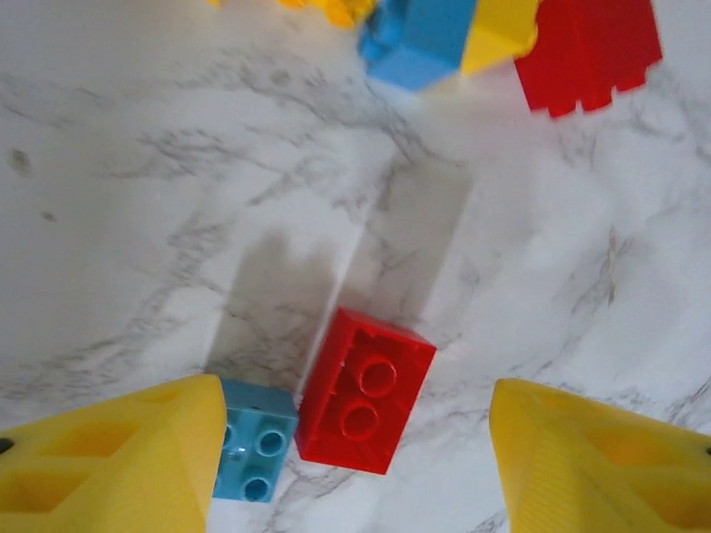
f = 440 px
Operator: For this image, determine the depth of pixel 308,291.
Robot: 15 cm
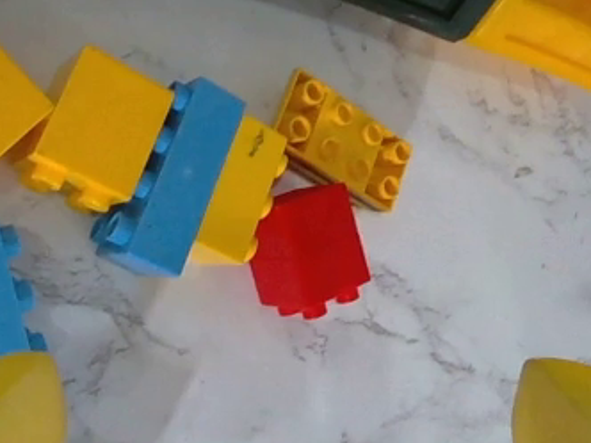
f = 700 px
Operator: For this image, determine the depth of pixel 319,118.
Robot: 27 cm
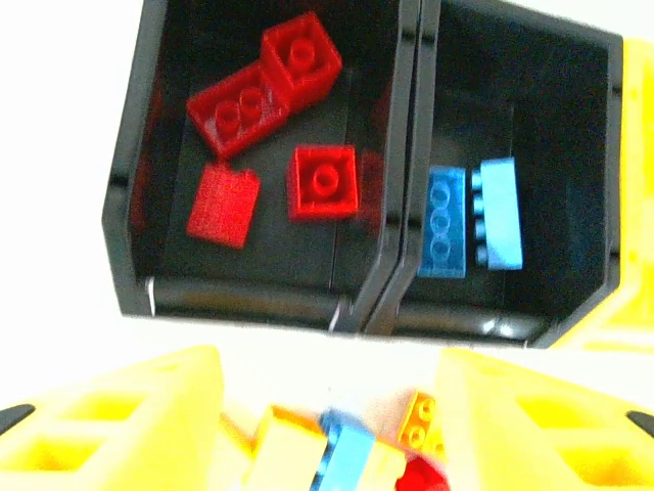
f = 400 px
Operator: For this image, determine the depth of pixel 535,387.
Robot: 7 cm
